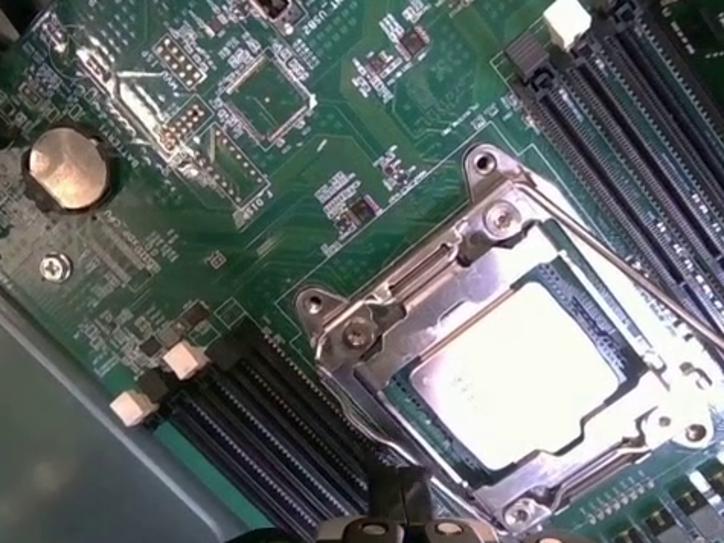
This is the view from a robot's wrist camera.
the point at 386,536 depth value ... 10.4 centimeters
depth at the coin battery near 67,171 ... 14.8 centimeters
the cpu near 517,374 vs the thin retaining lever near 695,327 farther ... The cpu
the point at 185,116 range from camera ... 14.9 centimeters
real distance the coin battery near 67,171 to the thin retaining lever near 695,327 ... 15.3 centimeters
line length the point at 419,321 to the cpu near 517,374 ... 2.9 centimeters
